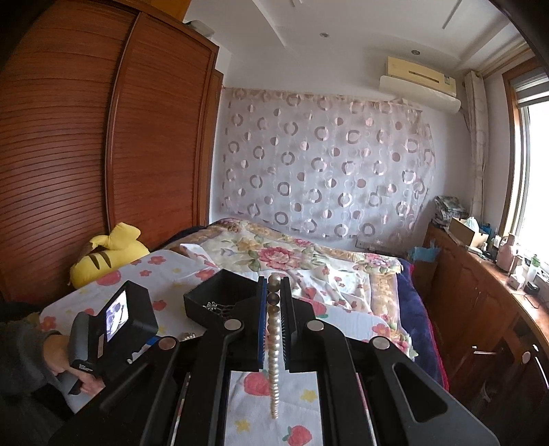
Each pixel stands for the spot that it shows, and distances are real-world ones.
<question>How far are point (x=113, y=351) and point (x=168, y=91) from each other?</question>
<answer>1.28 m</answer>
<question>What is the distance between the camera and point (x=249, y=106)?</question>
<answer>2.06 m</answer>
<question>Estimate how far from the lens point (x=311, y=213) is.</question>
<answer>2.20 m</answer>
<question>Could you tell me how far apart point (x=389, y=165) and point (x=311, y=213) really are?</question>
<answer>0.97 m</answer>
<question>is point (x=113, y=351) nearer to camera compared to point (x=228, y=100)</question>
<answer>Yep</answer>
